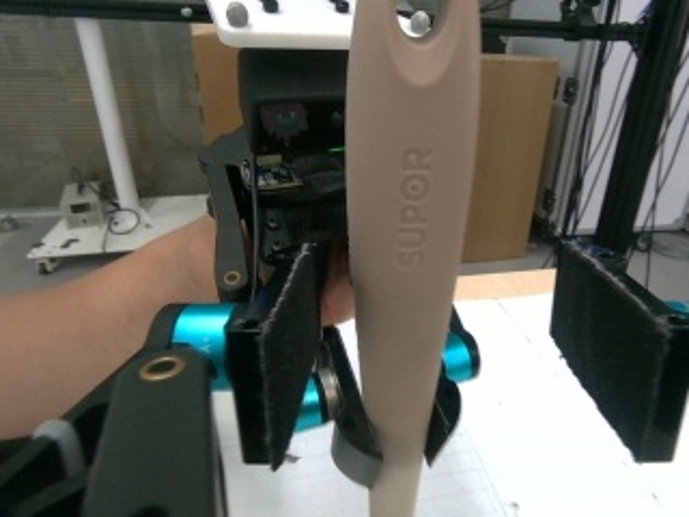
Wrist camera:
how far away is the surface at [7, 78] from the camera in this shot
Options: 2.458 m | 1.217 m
2.458 m
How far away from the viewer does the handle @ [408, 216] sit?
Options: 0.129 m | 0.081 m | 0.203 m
0.081 m
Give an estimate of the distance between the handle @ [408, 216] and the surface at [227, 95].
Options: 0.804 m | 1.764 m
1.764 m
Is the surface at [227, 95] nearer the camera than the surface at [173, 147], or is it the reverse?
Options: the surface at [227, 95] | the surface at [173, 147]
the surface at [227, 95]
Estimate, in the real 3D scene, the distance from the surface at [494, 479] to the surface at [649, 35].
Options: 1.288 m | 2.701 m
1.288 m
